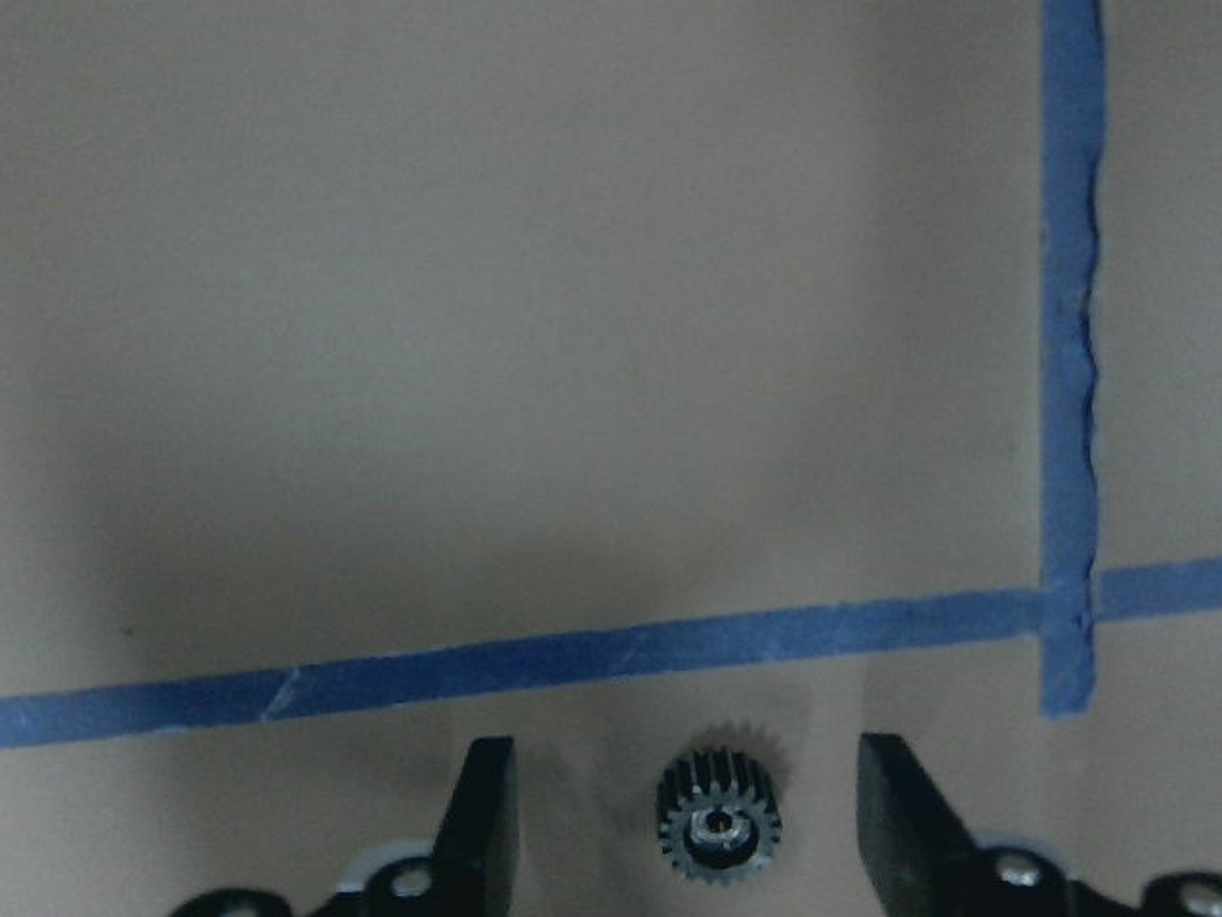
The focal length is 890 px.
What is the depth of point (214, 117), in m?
0.135
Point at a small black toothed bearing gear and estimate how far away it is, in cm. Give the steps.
Position in the image: (718, 820)
Opposite edges: (718, 749), (718, 881)
Apparent size = 881 - 749 = 132 px
Real size ≈ 2.2 cm
Distance from the camera = focal length * real size / apparent size = 890 * 2.2 / 132 = 14.8 cm
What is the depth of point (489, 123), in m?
0.136
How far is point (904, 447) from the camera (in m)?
0.148
